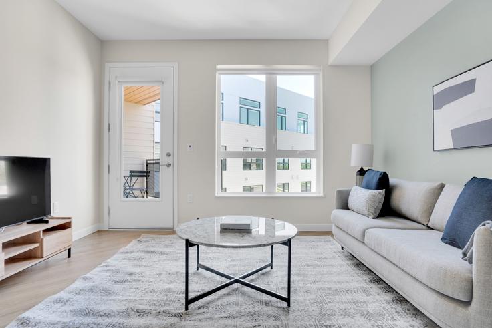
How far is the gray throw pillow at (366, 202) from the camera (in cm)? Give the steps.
Edges: (348, 201), (383, 201)
Actual size ≈ 33.0 cm
Size in the image = 383 - 348 = 35 px
Focal length ≈ 270 px
Depth = focal length × actual size / size in the image = 270 × 33.0 / 35 = 254.6 cm
